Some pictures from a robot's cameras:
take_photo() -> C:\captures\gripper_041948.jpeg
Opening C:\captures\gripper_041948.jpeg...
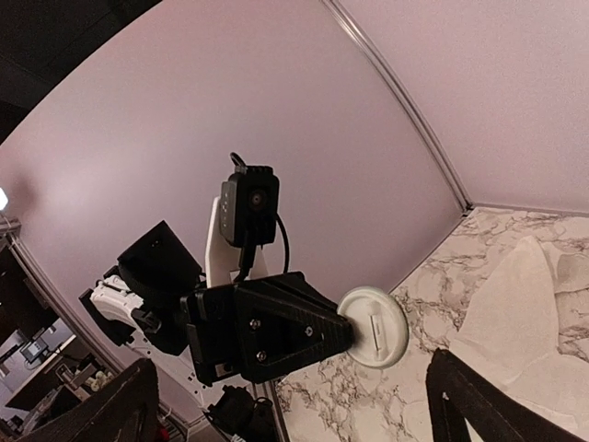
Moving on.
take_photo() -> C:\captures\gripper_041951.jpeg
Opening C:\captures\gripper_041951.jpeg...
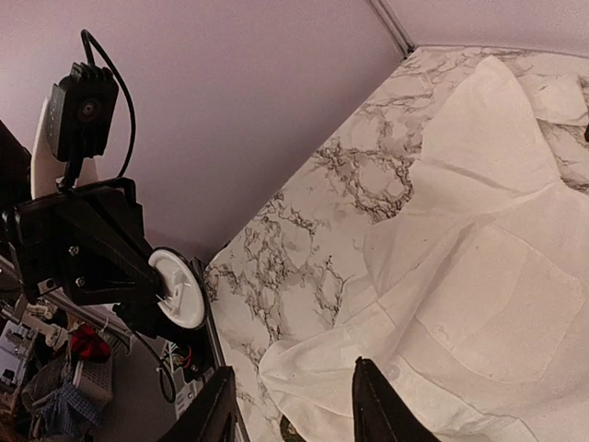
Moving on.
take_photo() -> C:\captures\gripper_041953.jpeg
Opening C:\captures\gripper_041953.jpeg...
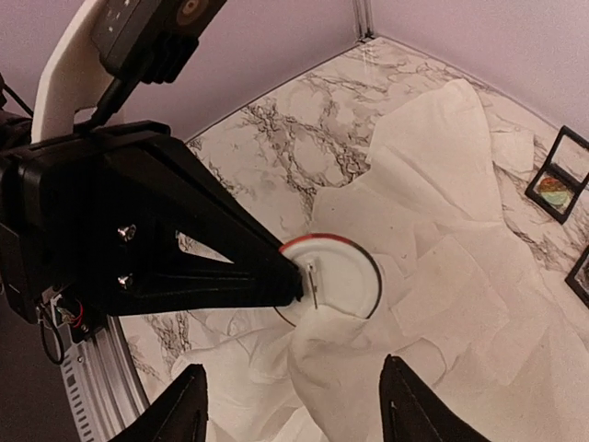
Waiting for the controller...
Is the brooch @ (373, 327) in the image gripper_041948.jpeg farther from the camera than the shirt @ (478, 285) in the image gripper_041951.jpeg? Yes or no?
no

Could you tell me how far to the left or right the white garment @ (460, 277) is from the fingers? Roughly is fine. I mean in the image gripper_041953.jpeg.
168mm right

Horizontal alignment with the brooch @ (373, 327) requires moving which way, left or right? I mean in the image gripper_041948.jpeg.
right

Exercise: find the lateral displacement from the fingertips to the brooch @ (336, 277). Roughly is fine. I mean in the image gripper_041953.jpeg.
16mm right

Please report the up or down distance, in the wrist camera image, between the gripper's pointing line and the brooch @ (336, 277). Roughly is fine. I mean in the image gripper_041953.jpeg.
22mm up

